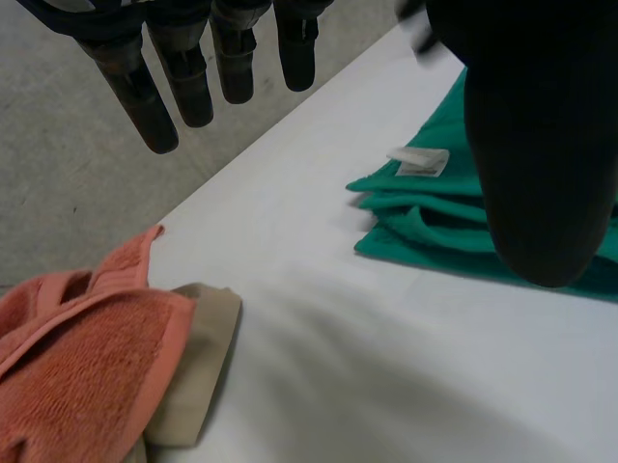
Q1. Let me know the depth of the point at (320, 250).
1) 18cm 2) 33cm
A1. 2

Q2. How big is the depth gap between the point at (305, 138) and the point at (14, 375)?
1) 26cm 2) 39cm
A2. 2

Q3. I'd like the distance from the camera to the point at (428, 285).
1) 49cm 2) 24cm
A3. 2

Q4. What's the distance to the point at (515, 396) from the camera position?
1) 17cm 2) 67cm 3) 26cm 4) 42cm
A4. 1

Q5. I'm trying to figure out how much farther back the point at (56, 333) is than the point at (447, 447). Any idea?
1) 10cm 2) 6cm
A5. 2

